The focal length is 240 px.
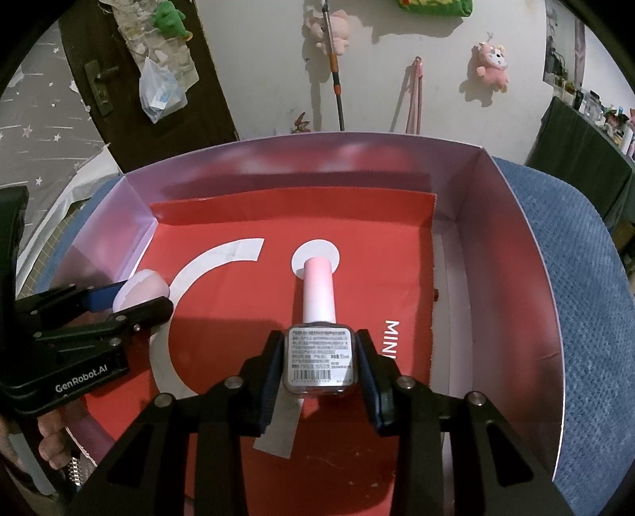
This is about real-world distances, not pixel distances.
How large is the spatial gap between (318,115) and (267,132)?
35.0 centimetres

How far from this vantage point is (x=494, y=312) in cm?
9.6

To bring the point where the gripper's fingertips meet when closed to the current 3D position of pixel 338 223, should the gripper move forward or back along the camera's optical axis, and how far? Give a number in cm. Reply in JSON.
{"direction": "forward", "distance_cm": 4.3}

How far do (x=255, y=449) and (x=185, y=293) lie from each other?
0.402ft

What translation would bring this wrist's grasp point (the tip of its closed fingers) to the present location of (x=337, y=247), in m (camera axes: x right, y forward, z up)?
(0.012, 0.034, 0.055)

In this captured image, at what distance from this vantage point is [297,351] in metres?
0.106

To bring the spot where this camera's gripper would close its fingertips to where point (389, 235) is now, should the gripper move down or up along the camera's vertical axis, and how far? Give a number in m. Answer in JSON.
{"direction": "up", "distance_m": 0.063}

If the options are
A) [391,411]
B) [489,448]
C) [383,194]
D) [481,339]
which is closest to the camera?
[489,448]

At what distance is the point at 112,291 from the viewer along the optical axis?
0.481ft

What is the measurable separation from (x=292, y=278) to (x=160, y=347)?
110 mm

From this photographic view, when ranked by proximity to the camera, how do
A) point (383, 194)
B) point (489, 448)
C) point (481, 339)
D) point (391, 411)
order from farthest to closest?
point (383, 194) → point (481, 339) → point (391, 411) → point (489, 448)

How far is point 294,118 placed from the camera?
1.176 meters

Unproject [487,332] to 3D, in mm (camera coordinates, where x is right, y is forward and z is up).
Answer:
(86, 99, -29)

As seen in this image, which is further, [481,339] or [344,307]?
[344,307]

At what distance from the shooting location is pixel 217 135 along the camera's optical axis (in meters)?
1.135

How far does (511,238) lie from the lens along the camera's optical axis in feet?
0.275

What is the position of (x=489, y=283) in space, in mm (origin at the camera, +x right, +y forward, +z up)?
(89, 104, -4)

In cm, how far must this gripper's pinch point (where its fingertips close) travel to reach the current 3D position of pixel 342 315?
2.1

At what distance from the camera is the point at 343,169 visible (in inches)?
5.90

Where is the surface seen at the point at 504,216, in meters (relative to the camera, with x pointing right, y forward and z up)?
(0.090, 0.090, 0.029)

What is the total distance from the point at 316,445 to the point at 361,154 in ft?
0.550

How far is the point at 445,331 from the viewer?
0.122 meters

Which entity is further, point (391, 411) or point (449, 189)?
point (449, 189)

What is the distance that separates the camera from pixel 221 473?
4.0 cm

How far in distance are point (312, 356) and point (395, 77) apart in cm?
127.7

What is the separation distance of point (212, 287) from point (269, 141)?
11.0 cm

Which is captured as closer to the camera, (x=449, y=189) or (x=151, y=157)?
(x=449, y=189)
